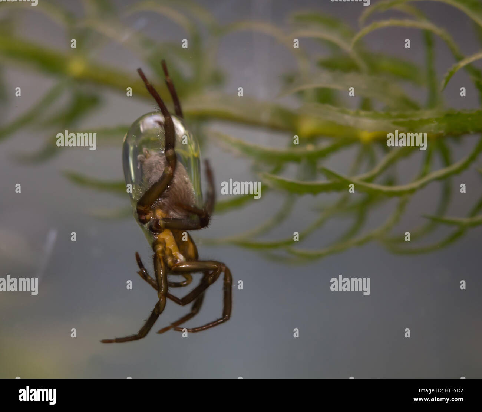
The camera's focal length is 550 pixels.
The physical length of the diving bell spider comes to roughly 2.6 centimetres.
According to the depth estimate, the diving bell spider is 5.3 centimetres from the camera.
